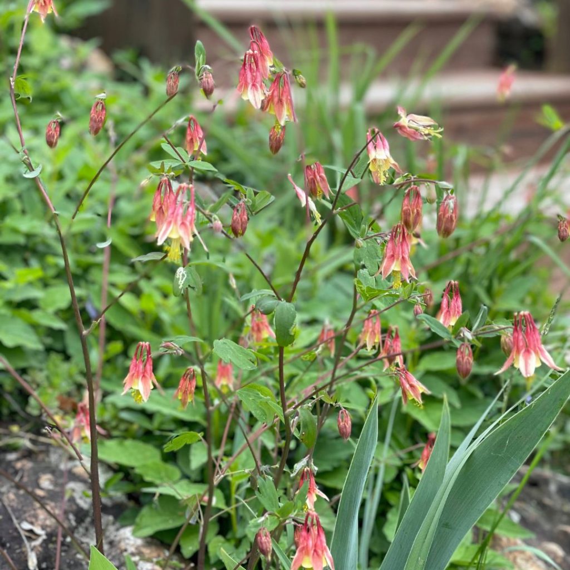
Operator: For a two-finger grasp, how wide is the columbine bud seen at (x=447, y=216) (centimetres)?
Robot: around 1.0cm
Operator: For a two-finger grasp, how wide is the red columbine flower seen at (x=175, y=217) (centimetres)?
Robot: around 1.9cm
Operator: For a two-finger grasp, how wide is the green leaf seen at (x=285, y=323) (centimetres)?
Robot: around 1.0cm
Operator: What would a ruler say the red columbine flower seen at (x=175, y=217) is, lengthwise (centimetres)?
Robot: around 3.6cm
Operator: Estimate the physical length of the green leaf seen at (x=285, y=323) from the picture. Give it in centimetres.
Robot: around 2.2cm
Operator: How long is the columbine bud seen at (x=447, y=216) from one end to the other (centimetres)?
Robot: around 2.2cm
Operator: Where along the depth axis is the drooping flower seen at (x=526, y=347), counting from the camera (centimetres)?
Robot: around 60.2cm
